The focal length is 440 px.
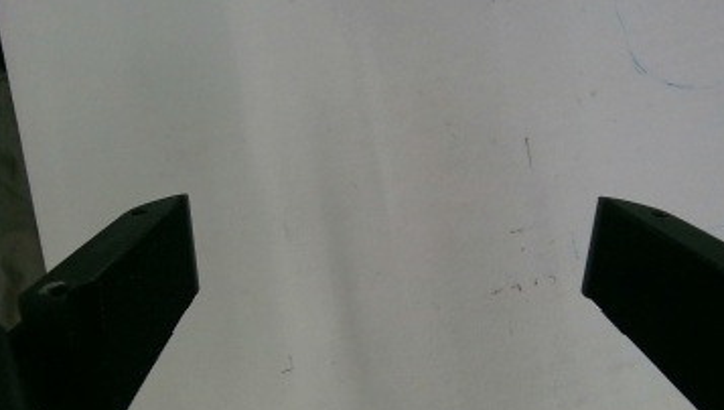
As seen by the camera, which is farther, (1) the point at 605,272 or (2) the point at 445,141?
(2) the point at 445,141

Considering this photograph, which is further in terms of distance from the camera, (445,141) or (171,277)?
(445,141)

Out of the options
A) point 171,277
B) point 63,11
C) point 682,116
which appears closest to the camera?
point 171,277

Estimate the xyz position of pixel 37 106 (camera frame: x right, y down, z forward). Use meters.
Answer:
(-0.153, -0.046, 0.201)

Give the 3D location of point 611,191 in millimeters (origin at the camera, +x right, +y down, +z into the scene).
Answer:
(125, -7, 225)

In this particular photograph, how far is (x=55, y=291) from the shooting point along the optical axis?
61 millimetres

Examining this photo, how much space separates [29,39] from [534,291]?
27.2 centimetres

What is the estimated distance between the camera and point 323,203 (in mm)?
212

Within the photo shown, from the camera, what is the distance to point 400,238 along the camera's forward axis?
21.5cm

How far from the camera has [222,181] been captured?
0.21 m

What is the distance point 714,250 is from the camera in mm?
73

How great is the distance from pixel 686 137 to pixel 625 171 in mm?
38

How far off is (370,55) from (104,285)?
0.18 metres

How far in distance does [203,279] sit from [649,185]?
0.23 metres

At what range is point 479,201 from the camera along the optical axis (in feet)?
0.72

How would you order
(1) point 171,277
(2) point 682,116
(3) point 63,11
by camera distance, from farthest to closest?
(2) point 682,116 → (3) point 63,11 → (1) point 171,277

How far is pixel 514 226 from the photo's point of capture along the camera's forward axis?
22.0 centimetres

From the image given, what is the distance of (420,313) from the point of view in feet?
0.71

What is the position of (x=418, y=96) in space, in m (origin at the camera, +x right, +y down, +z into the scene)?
(0.028, -0.053, 0.216)

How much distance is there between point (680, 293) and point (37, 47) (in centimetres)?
25.8

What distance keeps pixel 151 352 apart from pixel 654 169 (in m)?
0.24

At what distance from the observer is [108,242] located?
0.239 feet
